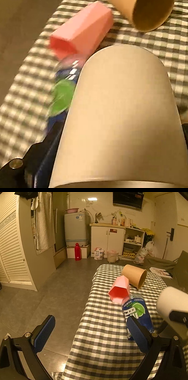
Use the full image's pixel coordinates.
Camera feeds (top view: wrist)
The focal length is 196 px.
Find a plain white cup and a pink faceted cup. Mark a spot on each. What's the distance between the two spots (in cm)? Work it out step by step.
Plain white cup: pixel (123, 127), depth ~ 7.7 cm
Pink faceted cup: pixel (82, 29), depth ~ 24.9 cm
Offset across the image ~ 9.7 cm
Depth offset = 24.9 - 7.7 = 17.2 cm
Total distance = sqrt(offset across the image**2 + depth offset**2) = sqrt(9.7**2 + 17.2**2) = 19.7 cm
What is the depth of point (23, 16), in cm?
115.1
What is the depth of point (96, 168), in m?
0.063
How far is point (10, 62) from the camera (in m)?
0.950
